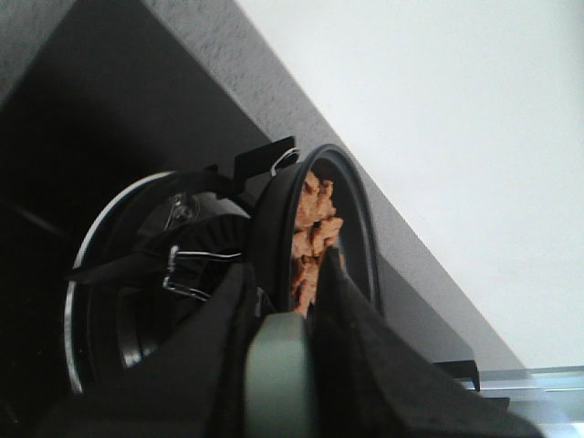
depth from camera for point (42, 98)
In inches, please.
Approximately 8.7 inches.

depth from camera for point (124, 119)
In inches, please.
Approximately 10.2 inches.

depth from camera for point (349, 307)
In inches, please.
Approximately 3.7 inches.

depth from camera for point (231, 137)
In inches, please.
Approximately 13.5 inches.

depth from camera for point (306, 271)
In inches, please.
Approximately 10.4 inches.

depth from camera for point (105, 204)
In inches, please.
Approximately 9.2 inches.

